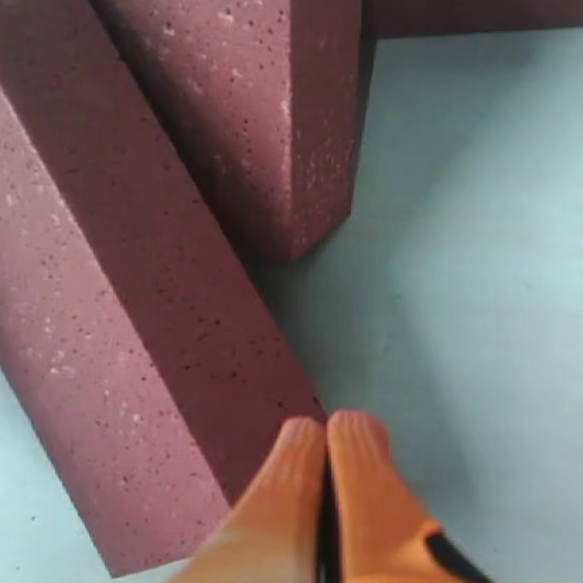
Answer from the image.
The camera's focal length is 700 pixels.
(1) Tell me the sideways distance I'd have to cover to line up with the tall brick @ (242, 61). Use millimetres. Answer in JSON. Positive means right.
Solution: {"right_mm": -29}
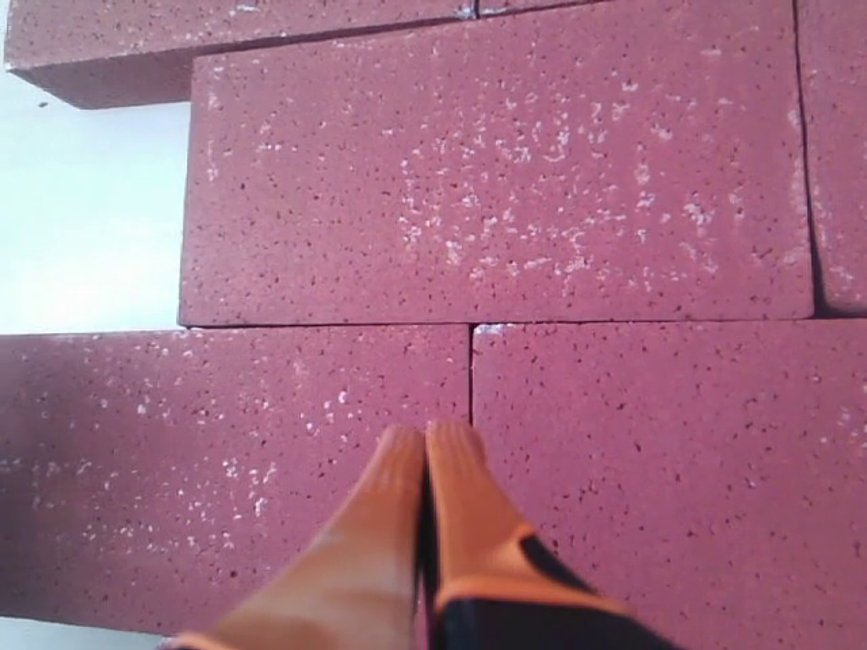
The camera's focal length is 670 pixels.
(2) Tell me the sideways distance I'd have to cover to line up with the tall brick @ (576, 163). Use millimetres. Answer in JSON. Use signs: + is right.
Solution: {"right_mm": 54}
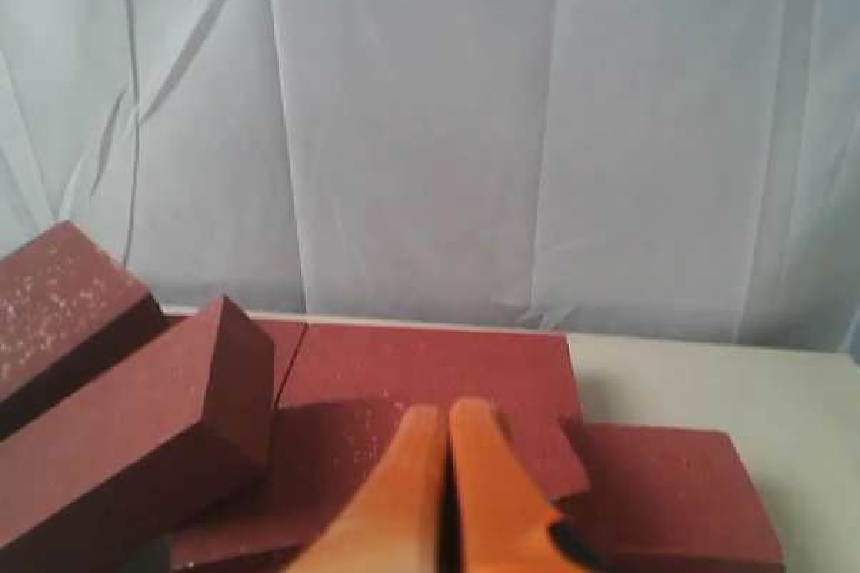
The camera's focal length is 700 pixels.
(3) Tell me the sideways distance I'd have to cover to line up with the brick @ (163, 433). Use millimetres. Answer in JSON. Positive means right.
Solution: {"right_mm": -144}
